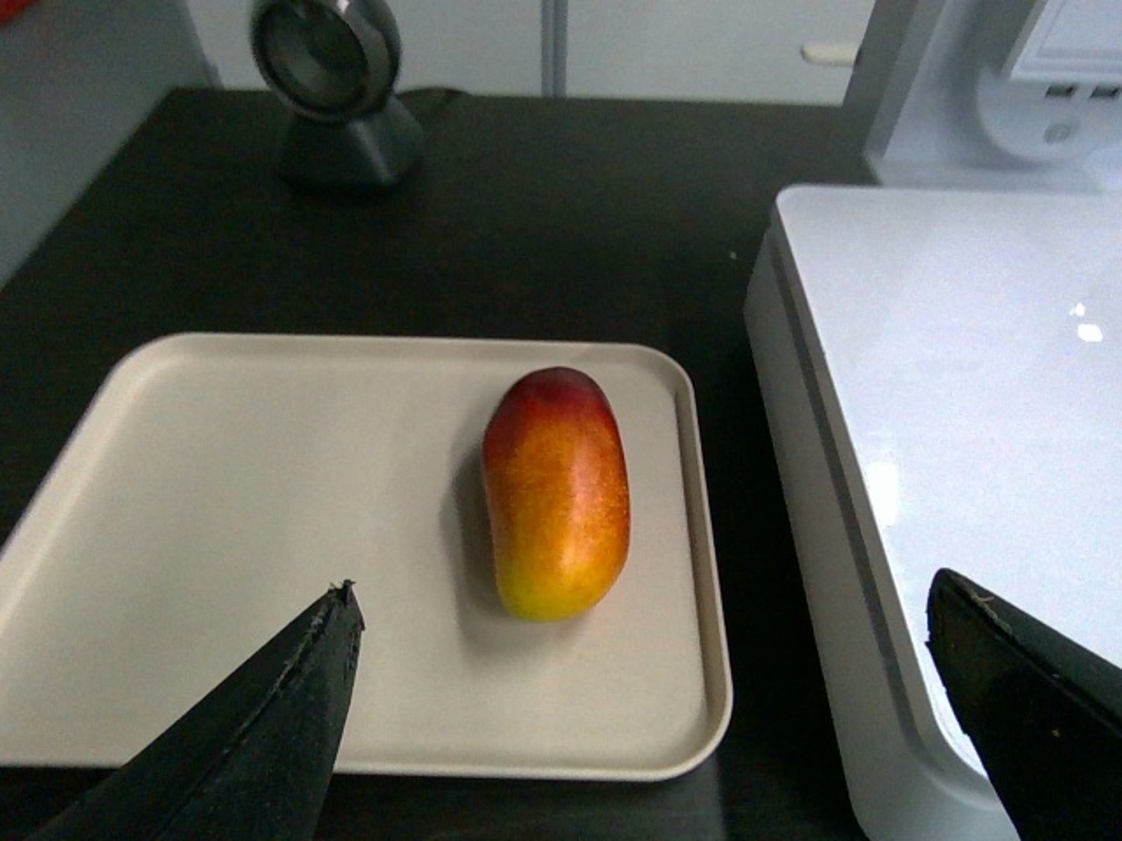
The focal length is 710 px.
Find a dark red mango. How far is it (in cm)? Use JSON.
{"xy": [554, 493], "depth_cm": 26.8}
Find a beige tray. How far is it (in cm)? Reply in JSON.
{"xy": [262, 510], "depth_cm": 32.2}
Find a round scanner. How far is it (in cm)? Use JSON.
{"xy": [339, 81], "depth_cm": 45.0}
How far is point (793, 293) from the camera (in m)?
0.309
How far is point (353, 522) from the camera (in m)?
0.318
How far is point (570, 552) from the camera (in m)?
0.261
